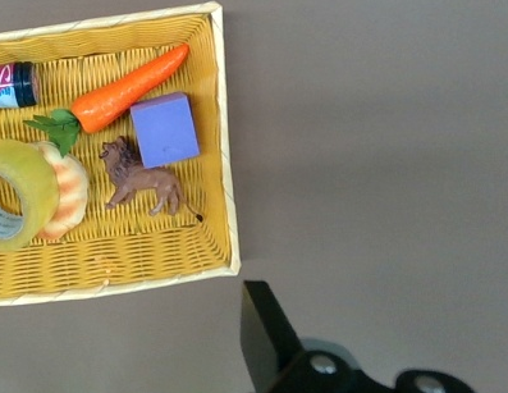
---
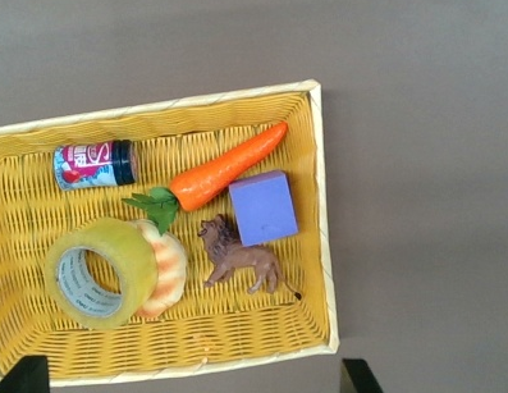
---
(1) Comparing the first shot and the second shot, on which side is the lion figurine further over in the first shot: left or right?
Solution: left
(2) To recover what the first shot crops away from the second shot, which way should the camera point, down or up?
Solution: up
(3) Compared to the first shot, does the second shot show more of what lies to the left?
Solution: yes
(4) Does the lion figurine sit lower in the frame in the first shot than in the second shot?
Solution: no
